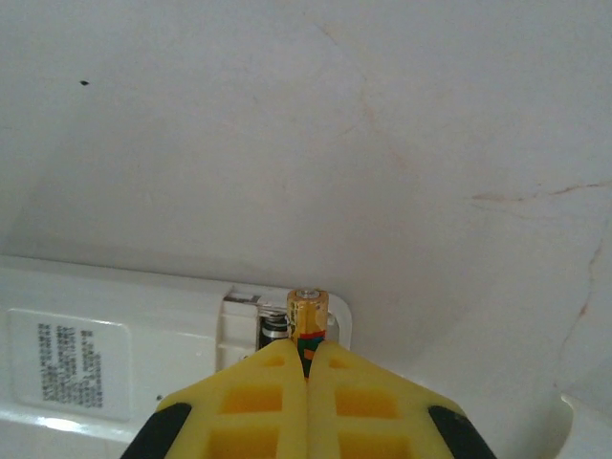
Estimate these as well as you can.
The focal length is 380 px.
pixel (378,269) compared to the gold battery near (308,316), nearer:
The gold battery near (308,316).
pixel (122,227) z distance from camera:
12.2cm.
estimated depth of pixel (110,212):
12.2cm.
depth of pixel (466,71):
10.0cm.
viewer distance to pixel (534,358):
10.7cm.
pixel (146,186) vs pixel (556,38) depth delta:
2.3cm.
the gold battery near (308,316) distance from pixel (378,269):
3.3cm.
pixel (146,186)–pixel (556,38) distance:
12.2cm.
